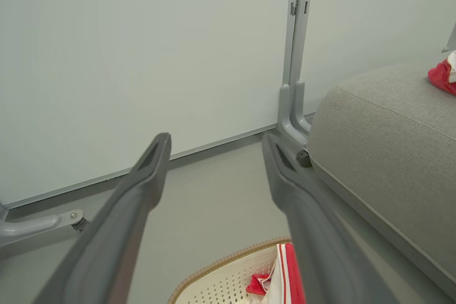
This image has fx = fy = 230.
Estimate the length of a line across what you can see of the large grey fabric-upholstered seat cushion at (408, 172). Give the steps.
Real size ≈ 43.7 cm
Opposite edges: (408, 64), (408, 257)
Size in the image = 257 − 64 = 193 px
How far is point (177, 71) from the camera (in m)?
0.646
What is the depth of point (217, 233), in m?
0.603
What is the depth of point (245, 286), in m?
0.445
